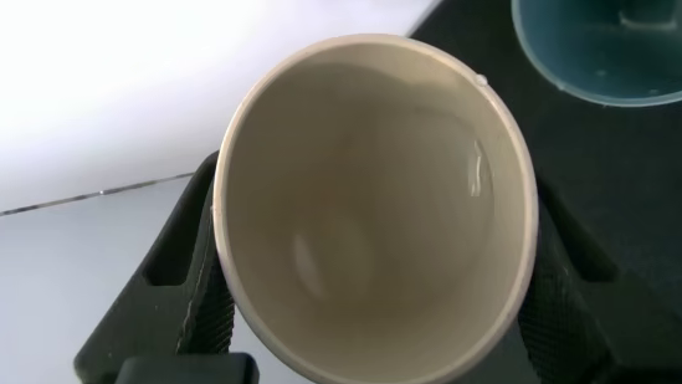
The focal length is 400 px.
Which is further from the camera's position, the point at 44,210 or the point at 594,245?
the point at 44,210

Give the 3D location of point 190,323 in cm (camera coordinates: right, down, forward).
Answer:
(-2.6, 2.3, 6.9)

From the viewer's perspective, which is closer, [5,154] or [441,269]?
[441,269]

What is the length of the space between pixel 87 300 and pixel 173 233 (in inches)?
11.33

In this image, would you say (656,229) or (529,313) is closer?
(529,313)

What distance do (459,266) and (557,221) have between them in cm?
2.9

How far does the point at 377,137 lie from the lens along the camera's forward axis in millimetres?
120

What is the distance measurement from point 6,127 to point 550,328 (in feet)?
1.017

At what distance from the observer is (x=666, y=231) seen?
0.662 ft

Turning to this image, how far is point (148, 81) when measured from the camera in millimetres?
258

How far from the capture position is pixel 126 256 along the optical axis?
33.4 centimetres

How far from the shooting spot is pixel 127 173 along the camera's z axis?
13.35 inches

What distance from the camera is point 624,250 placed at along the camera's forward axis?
8.62 inches

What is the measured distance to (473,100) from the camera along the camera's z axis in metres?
0.092

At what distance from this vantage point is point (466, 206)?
11.0 cm

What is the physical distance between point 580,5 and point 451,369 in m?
0.149

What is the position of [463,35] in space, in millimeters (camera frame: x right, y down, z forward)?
(83, -106, 271)
